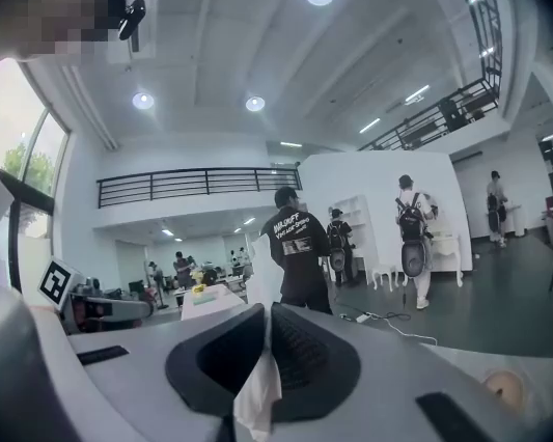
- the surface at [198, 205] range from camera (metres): 2.64
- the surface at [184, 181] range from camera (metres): 2.59
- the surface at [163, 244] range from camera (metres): 3.68
